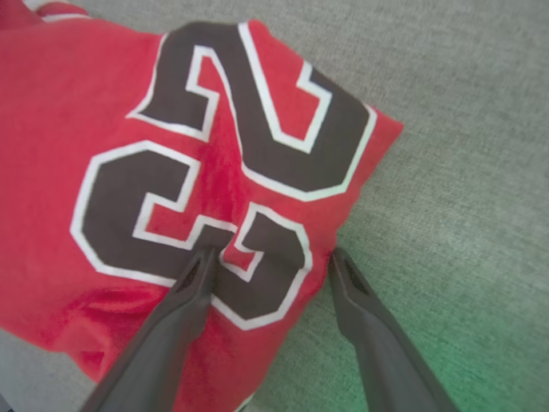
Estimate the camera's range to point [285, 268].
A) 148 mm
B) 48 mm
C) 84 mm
C

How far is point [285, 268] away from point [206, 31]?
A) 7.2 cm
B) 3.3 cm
A

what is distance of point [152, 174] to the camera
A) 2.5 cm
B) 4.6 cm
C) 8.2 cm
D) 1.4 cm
C

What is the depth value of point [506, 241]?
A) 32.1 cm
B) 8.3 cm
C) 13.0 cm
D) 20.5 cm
B

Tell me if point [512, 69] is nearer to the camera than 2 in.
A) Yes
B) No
B

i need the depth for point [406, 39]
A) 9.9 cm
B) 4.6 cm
A

